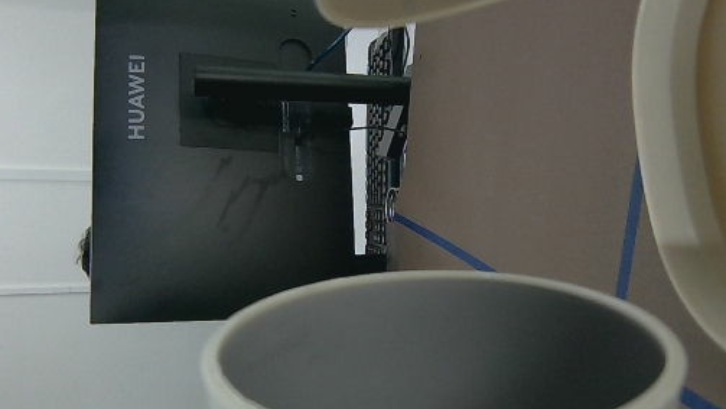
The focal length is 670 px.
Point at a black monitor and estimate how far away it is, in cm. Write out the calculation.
Pixel: (222, 190)
Edge pixels: (94, 112), (348, 112)
Size in the image = 348 - 94 = 254 px
Actual size ~ 31.4 cm
Distance = focal length * actual size / size in the image = 670 * 31.4 / 254 = 82.8 cm
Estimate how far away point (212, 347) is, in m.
0.122
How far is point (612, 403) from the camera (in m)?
0.139
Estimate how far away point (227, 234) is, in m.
0.816
